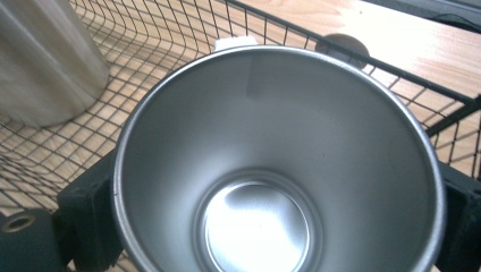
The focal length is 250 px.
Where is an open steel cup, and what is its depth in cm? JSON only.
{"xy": [278, 164], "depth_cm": 11.5}
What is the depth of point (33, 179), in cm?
17.3
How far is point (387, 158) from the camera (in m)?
0.078
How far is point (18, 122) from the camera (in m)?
0.193
